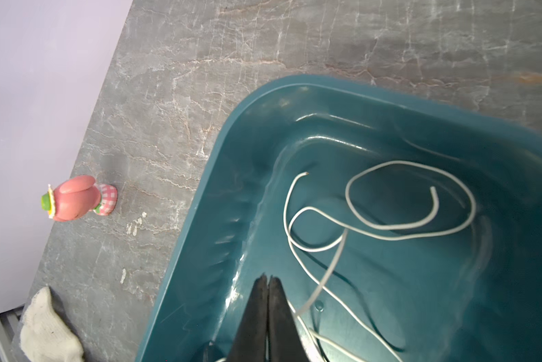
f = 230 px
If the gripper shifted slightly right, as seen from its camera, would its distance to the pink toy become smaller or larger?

Larger.

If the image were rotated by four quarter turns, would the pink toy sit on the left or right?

Left.

